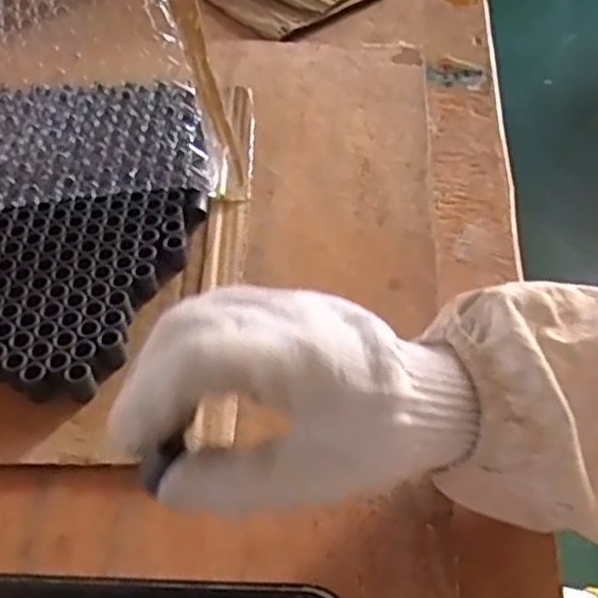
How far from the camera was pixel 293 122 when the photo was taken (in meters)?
0.56

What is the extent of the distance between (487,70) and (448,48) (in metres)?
0.05

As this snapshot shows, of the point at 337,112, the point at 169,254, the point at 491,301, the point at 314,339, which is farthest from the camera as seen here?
the point at 337,112

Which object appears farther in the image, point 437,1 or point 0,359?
point 437,1

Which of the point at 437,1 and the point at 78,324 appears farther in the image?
the point at 437,1

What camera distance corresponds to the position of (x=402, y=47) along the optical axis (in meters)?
0.64

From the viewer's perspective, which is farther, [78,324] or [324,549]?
[78,324]

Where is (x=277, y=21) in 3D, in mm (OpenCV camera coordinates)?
(-20, -264, 681)

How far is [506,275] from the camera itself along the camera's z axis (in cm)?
47.8

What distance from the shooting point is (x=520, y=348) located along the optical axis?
29.5cm

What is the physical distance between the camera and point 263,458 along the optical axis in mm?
265

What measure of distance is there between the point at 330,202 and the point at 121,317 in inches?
6.79

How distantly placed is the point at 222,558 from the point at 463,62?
0.47 meters

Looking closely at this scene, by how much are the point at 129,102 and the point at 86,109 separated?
0.03 meters

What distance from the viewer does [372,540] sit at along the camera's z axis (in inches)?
14.02

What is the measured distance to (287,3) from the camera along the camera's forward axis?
2.301 feet

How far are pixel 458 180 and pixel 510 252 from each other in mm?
78

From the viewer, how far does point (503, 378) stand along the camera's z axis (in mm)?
295

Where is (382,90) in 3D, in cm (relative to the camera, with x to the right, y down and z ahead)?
(6.9, -17.0, 59.1)

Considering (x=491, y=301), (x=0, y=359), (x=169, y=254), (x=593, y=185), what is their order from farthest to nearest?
(x=593, y=185) > (x=169, y=254) > (x=0, y=359) > (x=491, y=301)

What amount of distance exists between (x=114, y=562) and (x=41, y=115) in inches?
13.80

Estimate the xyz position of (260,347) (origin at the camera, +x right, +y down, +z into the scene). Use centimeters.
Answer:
(-1.3, 1.7, 25.2)

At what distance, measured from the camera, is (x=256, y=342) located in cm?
25.4
